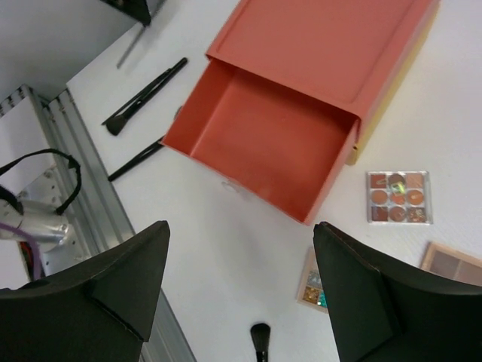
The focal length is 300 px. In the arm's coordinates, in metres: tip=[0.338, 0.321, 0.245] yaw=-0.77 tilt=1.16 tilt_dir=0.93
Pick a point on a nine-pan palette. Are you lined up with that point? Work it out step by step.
Nine-pan palette: pixel (398, 197)
Going straight down, the gripper lands at: (301, 254)
Error right in the image ~ 0.125 m
Error up in the image ~ 0.065 m
Image right, in the arm's axes = (cos(yaw), sin(yaw)) = (cos(-0.77), sin(-0.77)) = (0.718, -0.696)
Image up, in the arm's axes = (-sin(yaw), cos(yaw)) = (0.696, 0.718)
Move = error right * image right + error up * image up = 0.125 * (0.718, -0.696) + 0.065 * (0.696, 0.718) = (0.135, -0.040) m
Target = tip + move = (0.338, 0.321) + (0.135, -0.040) = (0.473, 0.281) m
Distance to move = sqrt(0.135**2 + (-0.040)**2) = 0.141 m
Lined up (within 0.02 m)? 0.141 >= 0.02, so no
